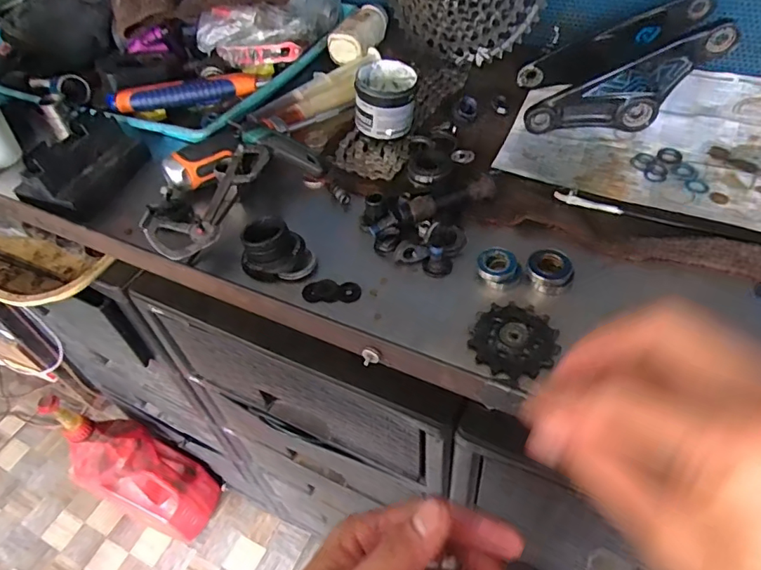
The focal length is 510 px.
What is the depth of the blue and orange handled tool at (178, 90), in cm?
50.8
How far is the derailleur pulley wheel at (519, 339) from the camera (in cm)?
32.0
